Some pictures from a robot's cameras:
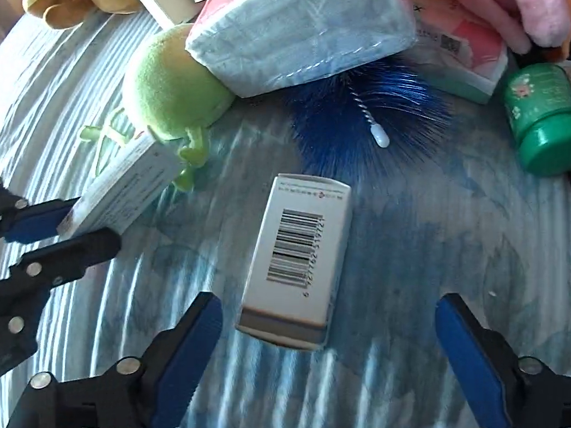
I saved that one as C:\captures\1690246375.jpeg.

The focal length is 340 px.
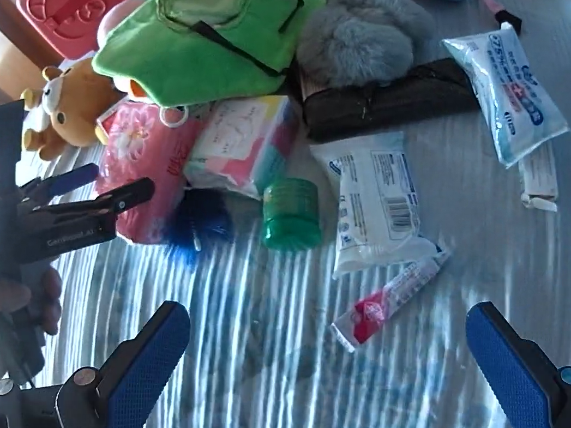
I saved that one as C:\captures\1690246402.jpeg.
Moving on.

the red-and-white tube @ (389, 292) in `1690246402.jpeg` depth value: 0.19 m
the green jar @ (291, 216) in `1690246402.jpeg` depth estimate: 0.19 m
